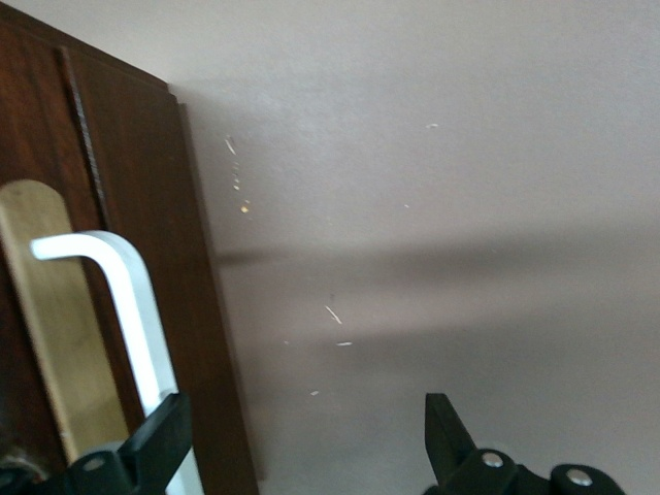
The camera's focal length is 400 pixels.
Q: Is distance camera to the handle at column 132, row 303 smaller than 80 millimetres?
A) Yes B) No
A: B
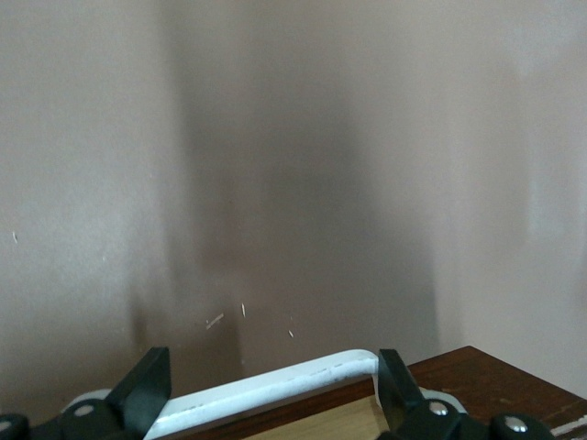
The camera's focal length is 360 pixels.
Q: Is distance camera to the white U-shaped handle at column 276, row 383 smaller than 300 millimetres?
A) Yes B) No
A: A
